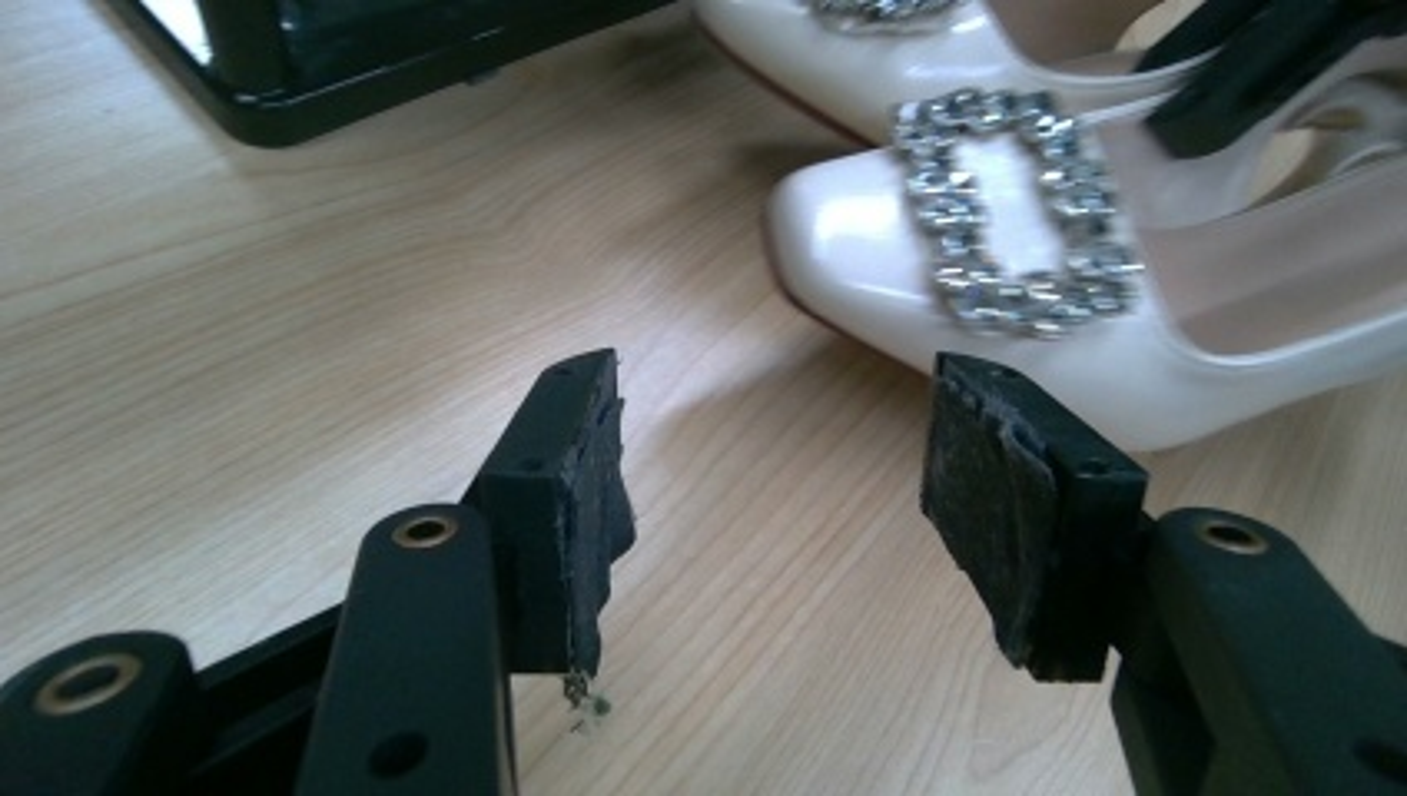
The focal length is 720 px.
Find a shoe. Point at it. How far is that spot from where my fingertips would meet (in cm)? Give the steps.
Where the fingertips would meet: at (768, 410), depth ≈ 11.2 cm
Shoe: at (1003, 44), depth ≈ 17.8 cm
Forward = object depth − fingertip depth = 17.8 − 11.2 = 6.6 cm
Right of the fingertips ≈ 6.5 cm
Down from the fingertips ≈ -9.0 cm
Total distance = √(forward² + right² + down²) = √(6.6² + 6.5² + (-9.0)²) = 12.9 cm
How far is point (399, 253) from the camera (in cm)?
18.0
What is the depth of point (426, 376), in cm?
16.7
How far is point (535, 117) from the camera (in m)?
0.216
